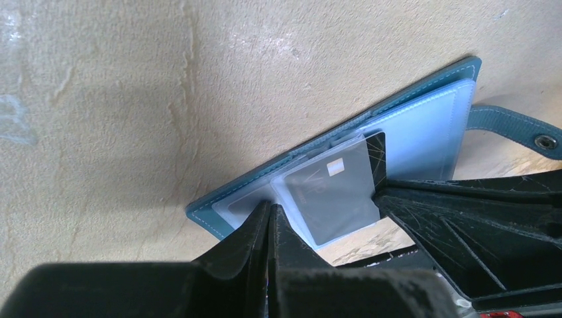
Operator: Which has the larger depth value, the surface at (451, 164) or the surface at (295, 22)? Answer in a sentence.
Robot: Out of the surface at (451, 164) and the surface at (295, 22), the one further from the camera is the surface at (451, 164).
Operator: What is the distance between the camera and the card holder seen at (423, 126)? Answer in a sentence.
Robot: In this image, the depth of the card holder seen at (423, 126) is roughly 14.8 centimetres.
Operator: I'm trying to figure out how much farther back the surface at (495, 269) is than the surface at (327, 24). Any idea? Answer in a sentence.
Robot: The camera's distance to the surface at (495, 269) is greater than its distance to the surface at (327, 24) by 5.3 centimetres.
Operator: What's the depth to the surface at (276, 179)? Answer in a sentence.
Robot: The distance between the lens and the surface at (276, 179) is 14.0 centimetres.
